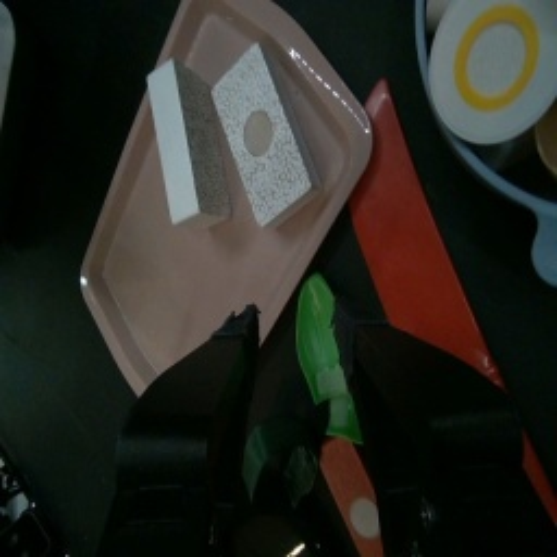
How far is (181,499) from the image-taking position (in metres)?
0.070

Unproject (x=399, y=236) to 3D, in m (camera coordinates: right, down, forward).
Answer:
(0.066, -0.017, 0.190)

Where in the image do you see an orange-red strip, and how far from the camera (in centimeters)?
[425, 242], 18.3 centimeters

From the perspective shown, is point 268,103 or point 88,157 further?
point 88,157

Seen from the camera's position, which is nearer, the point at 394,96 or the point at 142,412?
the point at 142,412

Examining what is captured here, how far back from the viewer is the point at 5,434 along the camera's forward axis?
1.219ft

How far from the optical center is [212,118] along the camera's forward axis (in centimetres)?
23.3

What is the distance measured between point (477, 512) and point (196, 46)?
0.250 meters

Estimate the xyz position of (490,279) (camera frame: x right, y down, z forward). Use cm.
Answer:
(10.6, 0.1, 17.1)

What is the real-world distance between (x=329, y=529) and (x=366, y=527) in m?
0.024

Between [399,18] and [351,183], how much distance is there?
72mm

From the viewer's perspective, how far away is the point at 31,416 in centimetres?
34.9

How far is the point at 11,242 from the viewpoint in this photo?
35.6 centimetres

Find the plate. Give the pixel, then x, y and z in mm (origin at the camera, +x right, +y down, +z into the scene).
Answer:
(155, 273), at (-98, -2, 267)

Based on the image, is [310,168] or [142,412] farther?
[310,168]

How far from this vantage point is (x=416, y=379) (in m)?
0.083

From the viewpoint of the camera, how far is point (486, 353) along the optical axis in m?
0.172

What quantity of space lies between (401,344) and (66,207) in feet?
1.065

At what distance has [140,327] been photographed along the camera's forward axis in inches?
10.94
